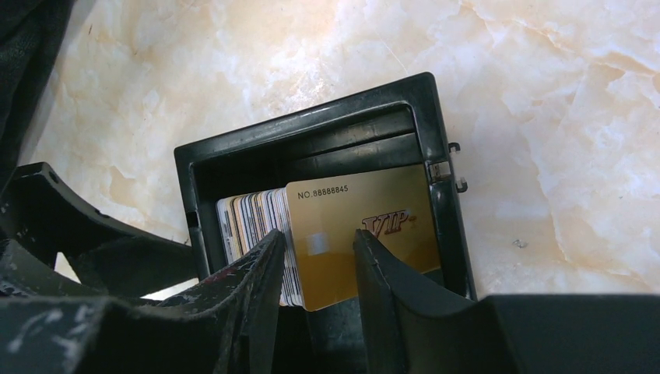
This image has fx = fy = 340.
Query: the depth at the point at (550, 68)?
(A) 370 mm (B) 169 mm (C) 810 mm (D) 1776 mm
Result: B
Query: the depth at the point at (274, 125)?
(A) 141 mm (B) 83 mm
Result: A
Query: the depth at the point at (434, 181)?
(A) 212 mm (B) 122 mm (C) 70 mm
Result: B
Query: the depth at the point at (623, 200)?
(A) 100 mm (B) 162 mm
Result: B
Query: the depth at the point at (633, 67)?
(A) 75 mm (B) 327 mm (C) 36 mm (D) 157 mm
Result: D
Query: the depth at the point at (621, 135)?
(A) 265 mm (B) 160 mm
Result: B
Query: The point at (101, 90) is how far from the camera?
(A) 180 mm (B) 279 mm
Result: B
